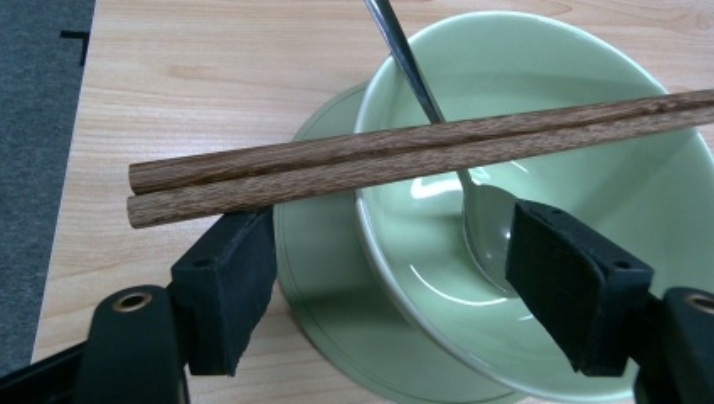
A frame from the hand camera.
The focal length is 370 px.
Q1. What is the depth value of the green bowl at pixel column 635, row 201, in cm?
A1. Roughly 13.7 centimetres.

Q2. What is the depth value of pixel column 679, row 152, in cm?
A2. Roughly 12.5 centimetres.

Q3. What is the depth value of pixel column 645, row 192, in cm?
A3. Roughly 13.4 centimetres.

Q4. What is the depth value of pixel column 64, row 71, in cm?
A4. Roughly 83.4 centimetres.

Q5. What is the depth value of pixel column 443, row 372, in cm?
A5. Roughly 14.7 centimetres.

